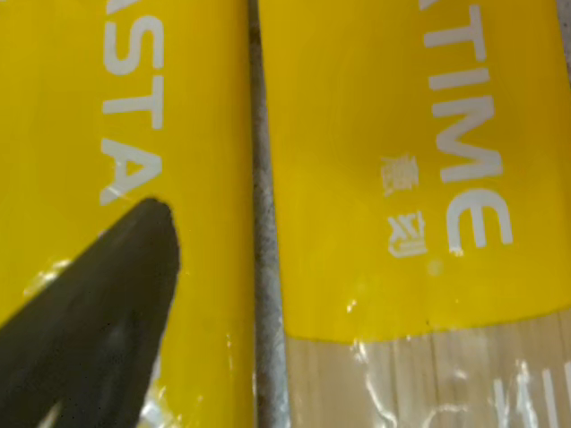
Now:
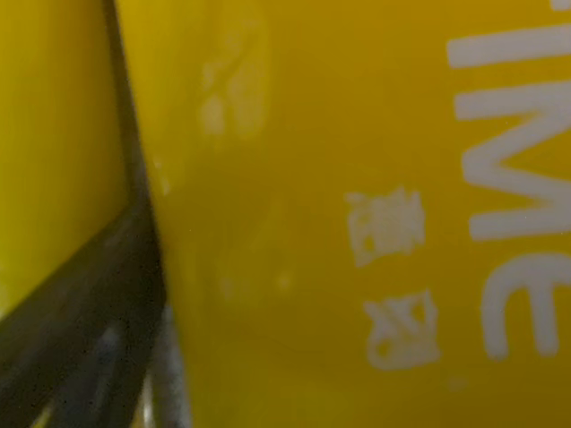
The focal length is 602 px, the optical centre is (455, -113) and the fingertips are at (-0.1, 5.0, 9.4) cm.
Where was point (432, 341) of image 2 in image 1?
[422, 241]
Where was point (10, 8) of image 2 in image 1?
[213, 76]
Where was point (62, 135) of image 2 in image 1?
[229, 149]
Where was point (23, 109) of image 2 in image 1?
[215, 130]
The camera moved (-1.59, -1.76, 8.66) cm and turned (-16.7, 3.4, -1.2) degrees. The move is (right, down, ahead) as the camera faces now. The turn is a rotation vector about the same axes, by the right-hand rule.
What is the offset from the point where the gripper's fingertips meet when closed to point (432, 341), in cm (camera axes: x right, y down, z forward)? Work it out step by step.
Same point in image 1: (422, 241)
Lens distortion: small
Corrected for the turn = (422, 241) rotated by (16.7, -3.4, 1.2) degrees = (387, 34)
Parallax in y = 34 − 341 = -307 px
Pixels from centre = 34 − (-113) = 147 px
Depth = (focal length × move down − pixels from centre × move ahead) / parallax = (602 × (-1.76) − 147 × 8.66) / (-307) = (-1059.52 − 1273.02) / (-307) = -2332.54 / (-307) = 7.6 cm
Right of the camera ≈ -0.3 cm
Down from the camera ≈ 5.4 cm
From the fingertips = (right, down, depth) − fingertips = (-0.3, 5.4, 7.6) − (-0.1, 5.0, 9.4) = (-0.2, 0.4, -1.8) cm
Is that point where the fingertips would close? yes
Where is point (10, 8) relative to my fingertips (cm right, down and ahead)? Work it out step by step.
Same point in image 1: (213, 76)
Lens distortion: small
Corrected for the turn = (213, 76) rotated by (16.7, -3.4, 1.2) degrees = (180, -108)
Parallax in x = 180 − 10 = 170 px
Pixels from centre = 180 − 455 = -275 px
Depth = (focal length × move right − pixels from centre × move ahead) / parallax = (602 × (-1.59) − (-275) × 8.66) / 170 = (-957.18 − (-2381.5)) / 170 = 1424.32 / 170 = 8.4 cm
Right of the camera = (x − centre x) × depth / focal length = (10 − 455) × 8.4 / 602 = -6.2 cm
Down from the camera = (y − centre y) × depth / focal length = (8 − (-113)) × 8.4 / 602 = 1.7 cm
From the fingertips = (right, down, depth) − fingertips = (-6.2, 1.7, 8.4) − (-0.1, 5.0, 9.4) = (-6.1, -3.3, -1.0) cm
Is that point where the fingertips would close? no
